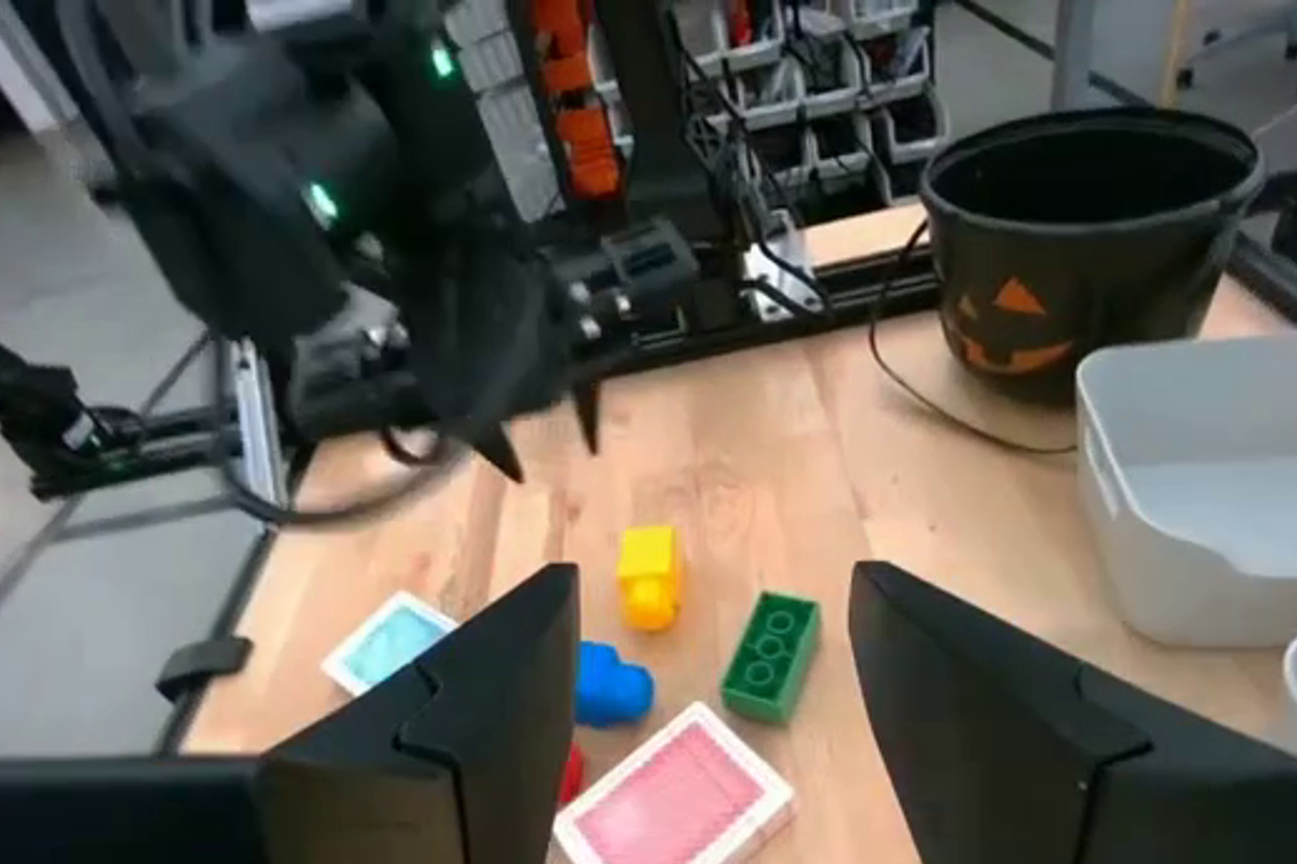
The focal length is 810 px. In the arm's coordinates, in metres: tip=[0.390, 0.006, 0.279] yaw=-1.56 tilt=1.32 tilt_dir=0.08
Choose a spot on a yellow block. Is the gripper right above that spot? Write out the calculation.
Yellow block: pixel (649, 552)
Where the gripper would land: below the image
Gap right in the image ≈ -0.061 m
Gap up in the image ≈ 0.269 m
Image right, in the arm's axes = (cos(yaw), sin(yaw)) = (cos(-1.56), sin(-1.56)) = (0.011, -1.000)
Image up, in the arm's axes = (-sin(yaw), cos(yaw)) = (1.000, 0.011)
Move = gap right × image right + gap up × image up = -0.061 × (0.011, -1.000) + 0.269 × (1.000, 0.011) = (0.268, 0.064) m
New position = tip + move = (0.390, 0.006) + (0.268, 0.064) = (0.658, 0.070) m
Length of the move = √(0.268² + 0.064²) = 0.276 m
Lined up (within 0.02 m)? 0.276 ≥ 0.02, so no
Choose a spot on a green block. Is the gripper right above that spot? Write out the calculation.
Green block: pixel (767, 672)
Where the gripper would land: below the image
Gap right in the image ≈ -0.007 m
Gap up in the image ≈ 0.186 m
Image right, in the arm's axes = (cos(yaw), sin(yaw)) = (cos(-1.56), sin(-1.56)) = (0.011, -1.000)
Image up, in the arm's axes = (-sin(yaw), cos(yaw)) = (1.000, 0.011)
Move = gap right × image right + gap up × image up = -0.007 × (0.011, -1.000) + 0.186 × (1.000, 0.011) = (0.186, 0.009) m
New position = tip + move = (0.390, 0.006) + (0.186, 0.009) = (0.576, 0.015) m
Length of the move = √(0.186² + 0.009²) = 0.186 m
Lined up (within 0.02 m)? 0.186 ≥ 0.02, so no
